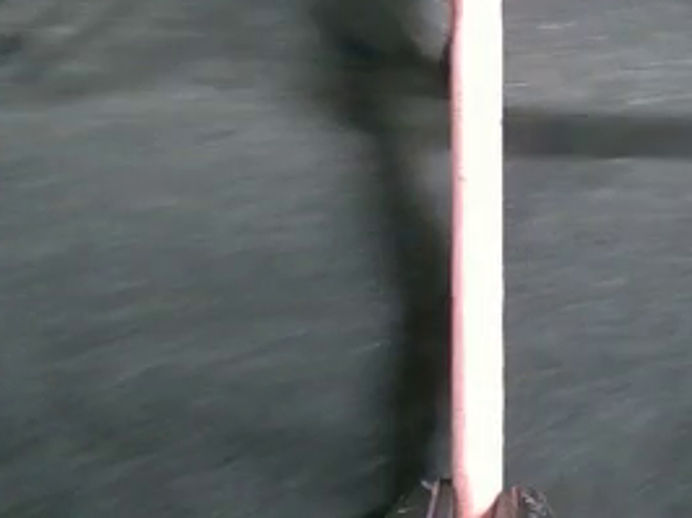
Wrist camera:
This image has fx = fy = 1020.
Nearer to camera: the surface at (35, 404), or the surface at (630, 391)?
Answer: The surface at (35, 404)
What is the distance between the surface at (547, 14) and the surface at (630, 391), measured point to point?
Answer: About 0.062m
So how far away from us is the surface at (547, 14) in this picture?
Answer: About 0.167m
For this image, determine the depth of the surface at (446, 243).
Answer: About 0.151m
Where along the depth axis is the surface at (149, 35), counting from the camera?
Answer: About 0.141m
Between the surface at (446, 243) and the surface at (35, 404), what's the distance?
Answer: About 0.060m
